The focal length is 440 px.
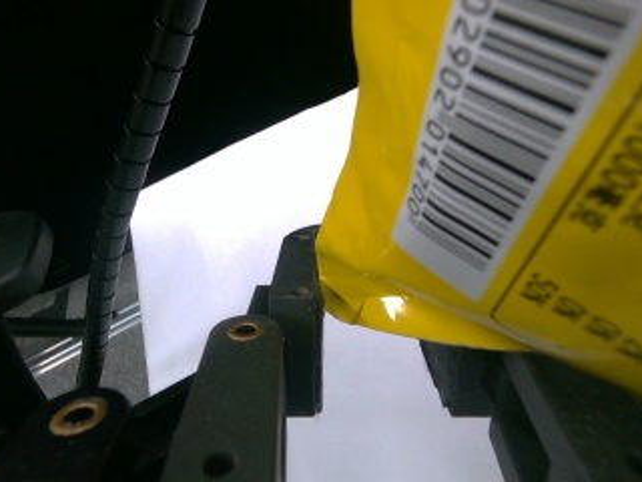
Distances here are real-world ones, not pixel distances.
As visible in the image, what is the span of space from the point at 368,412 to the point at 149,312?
16.7 centimetres

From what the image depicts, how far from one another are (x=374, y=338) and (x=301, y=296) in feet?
0.51

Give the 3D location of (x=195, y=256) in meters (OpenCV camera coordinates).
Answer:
(-0.090, 0.011, 0.316)

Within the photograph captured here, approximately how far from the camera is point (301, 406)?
3.34 inches

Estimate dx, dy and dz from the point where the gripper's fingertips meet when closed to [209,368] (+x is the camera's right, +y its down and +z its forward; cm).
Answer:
(-2.9, 1.2, -4.7)

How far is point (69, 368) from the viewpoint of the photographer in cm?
118.7

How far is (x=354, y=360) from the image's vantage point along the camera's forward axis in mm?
223

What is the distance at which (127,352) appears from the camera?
3.859 ft

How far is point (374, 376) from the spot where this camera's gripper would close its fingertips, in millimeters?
119

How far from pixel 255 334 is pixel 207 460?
0.03 m

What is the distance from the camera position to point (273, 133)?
0.39 m

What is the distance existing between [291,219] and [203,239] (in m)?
0.07

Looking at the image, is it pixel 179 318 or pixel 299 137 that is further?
pixel 299 137

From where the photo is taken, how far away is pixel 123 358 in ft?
3.83

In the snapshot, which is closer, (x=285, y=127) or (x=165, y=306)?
(x=165, y=306)

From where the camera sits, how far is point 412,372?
0.685ft

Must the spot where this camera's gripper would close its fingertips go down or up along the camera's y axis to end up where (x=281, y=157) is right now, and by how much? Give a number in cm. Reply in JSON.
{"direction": "up", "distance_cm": 7.6}

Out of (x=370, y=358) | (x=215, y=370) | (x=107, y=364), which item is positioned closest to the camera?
(x=215, y=370)

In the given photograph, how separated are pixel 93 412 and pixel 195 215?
0.978 feet

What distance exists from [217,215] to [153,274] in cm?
6.4

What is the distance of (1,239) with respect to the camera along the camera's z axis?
0.688ft

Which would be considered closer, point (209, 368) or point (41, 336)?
point (209, 368)

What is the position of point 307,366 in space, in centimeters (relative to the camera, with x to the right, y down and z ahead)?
(-0.2, 2.4, 8.2)

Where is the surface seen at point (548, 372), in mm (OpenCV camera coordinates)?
(33, 19, 62)

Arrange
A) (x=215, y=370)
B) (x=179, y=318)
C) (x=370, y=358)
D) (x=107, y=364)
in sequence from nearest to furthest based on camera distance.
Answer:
(x=215, y=370) → (x=370, y=358) → (x=179, y=318) → (x=107, y=364)

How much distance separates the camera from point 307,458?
19.7 cm

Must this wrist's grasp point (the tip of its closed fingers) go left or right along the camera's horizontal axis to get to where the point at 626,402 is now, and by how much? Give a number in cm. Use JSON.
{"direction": "right", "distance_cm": 2.8}
